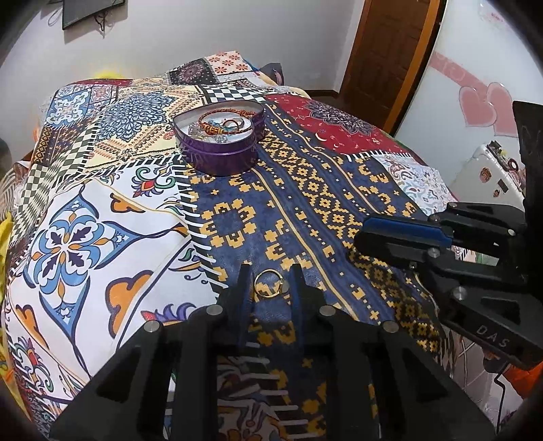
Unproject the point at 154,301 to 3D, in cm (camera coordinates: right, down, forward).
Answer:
(-5.8, 4.0, 8.5)

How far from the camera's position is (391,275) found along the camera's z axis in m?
0.13

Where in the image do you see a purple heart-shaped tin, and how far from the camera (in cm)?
[221, 139], 16.2 cm

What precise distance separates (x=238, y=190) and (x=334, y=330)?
12.9cm

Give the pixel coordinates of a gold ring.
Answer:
(269, 284)

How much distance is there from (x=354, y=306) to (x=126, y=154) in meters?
0.26

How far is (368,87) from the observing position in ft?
4.88

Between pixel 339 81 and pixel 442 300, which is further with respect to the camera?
pixel 339 81

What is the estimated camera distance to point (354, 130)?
0.25m

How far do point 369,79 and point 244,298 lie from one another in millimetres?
2080

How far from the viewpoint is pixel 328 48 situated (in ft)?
4.56

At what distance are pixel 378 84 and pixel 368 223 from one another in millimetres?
1941

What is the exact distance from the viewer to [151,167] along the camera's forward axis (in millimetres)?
180

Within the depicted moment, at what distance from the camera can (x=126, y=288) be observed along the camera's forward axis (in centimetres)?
8.4

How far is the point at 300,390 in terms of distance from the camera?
3.05 inches

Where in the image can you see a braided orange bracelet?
(227, 123)

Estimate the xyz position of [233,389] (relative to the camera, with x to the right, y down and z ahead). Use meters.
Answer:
(-0.017, 0.075, 0.067)

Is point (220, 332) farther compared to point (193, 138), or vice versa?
point (193, 138)

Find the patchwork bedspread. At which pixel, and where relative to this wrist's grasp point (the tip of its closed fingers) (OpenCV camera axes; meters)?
(102, 217), offset (-0.127, -0.036, -0.012)

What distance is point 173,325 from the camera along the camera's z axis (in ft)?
0.23

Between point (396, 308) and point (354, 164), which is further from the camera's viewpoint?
point (354, 164)
